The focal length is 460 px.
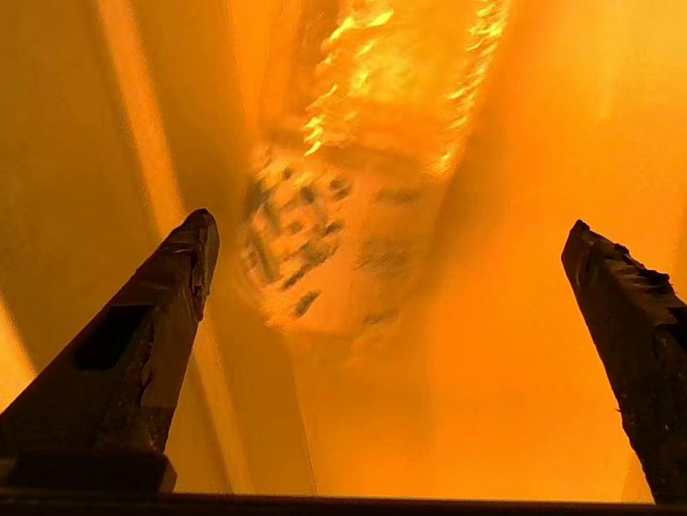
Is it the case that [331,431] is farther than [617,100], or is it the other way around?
[331,431]

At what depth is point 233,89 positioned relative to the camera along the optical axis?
0.183 m

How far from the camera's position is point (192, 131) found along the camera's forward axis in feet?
0.560

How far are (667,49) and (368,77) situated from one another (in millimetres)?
100

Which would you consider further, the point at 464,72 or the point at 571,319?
the point at 571,319

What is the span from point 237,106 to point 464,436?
197mm

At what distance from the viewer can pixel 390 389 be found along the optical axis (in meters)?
0.244

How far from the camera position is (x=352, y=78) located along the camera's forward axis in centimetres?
14.3

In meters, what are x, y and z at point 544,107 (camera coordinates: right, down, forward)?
(0.074, -0.055, 0.168)

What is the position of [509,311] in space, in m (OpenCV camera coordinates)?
(0.075, 0.024, 0.207)

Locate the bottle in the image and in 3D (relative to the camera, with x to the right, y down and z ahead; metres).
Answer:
(348,180), at (0.002, -0.024, 0.141)

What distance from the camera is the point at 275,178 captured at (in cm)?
14.7

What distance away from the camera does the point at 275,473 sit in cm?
24.1

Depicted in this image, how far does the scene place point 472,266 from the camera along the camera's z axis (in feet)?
0.664

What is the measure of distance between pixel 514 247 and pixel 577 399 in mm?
84

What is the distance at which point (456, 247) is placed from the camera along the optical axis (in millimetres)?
201

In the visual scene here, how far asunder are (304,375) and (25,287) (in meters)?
0.159
